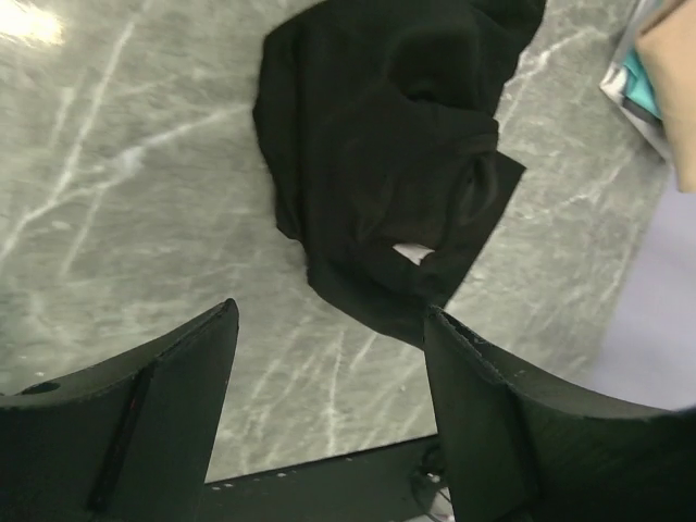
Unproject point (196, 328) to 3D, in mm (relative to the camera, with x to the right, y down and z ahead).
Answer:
(-40, 18, 114)

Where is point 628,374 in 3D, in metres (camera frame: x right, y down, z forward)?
(0.460, 0.181, 0.687)

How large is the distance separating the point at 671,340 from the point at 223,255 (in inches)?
26.82

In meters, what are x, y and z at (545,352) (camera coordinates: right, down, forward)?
(0.284, 0.127, 0.604)

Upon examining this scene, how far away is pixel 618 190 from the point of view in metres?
0.564

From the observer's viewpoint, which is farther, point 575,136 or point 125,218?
point 575,136

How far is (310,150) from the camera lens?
26.9cm

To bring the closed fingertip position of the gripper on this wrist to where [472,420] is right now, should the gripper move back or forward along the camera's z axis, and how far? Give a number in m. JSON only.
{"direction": "back", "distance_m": 0.057}

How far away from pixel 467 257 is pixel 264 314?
8.28 inches

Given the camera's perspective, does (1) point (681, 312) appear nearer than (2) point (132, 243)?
No

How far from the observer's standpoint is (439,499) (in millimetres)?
563

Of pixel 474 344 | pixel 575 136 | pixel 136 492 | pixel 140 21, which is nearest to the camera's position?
pixel 136 492

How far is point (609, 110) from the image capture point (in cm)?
49.4

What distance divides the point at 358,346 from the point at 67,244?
0.252m

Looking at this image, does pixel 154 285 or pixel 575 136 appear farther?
pixel 575 136

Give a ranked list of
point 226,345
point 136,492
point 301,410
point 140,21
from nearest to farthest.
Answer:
point 136,492 < point 226,345 < point 140,21 < point 301,410

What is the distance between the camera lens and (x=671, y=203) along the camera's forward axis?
633 millimetres

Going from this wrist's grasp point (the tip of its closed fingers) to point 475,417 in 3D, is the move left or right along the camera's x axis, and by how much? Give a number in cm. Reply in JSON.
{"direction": "right", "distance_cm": 3.3}

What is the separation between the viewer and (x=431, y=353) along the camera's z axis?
0.453ft

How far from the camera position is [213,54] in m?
0.261

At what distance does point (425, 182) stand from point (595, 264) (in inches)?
16.01

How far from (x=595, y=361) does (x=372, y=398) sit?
1.553 feet

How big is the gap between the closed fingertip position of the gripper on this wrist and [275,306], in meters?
0.202

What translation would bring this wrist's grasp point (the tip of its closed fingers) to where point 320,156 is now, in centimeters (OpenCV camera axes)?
(-1.1, -8.7, 12.3)

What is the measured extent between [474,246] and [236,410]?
0.270 m

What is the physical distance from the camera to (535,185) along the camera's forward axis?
1.534ft

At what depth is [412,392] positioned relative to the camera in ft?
1.552
